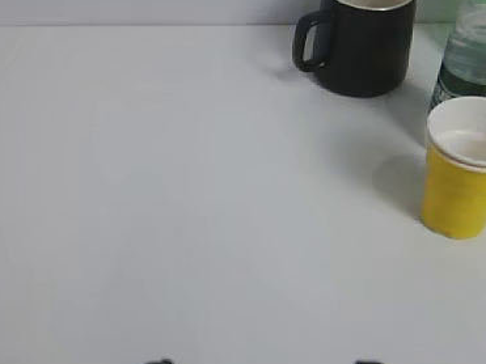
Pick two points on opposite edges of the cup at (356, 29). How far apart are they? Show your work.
Real span ≈ 10.5 cm
Endpoints: (298, 21), (411, 38)
Apparent span = √((411 − 298)² + (38 − 21)²) = 114 px
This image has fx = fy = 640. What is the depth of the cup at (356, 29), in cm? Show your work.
Distance = focal length × real span / apparent span = 640 × 10.5 / 114 = 58.9 cm
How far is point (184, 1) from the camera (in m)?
0.663
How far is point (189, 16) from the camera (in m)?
0.675
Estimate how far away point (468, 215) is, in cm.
45.6
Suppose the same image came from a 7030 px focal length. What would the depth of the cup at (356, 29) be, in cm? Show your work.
Distance = focal length × real span / apparent span = 7030 × 10.5 / 114 = 647.5 cm
